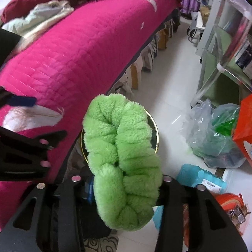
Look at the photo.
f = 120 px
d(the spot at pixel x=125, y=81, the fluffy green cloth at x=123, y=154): 44.5 cm
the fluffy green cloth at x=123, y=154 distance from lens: 7.5 cm
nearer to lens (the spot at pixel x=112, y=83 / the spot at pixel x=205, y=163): the spot at pixel x=112, y=83
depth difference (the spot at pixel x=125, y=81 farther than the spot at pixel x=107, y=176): 40.4 cm
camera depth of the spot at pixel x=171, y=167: 54.1 cm
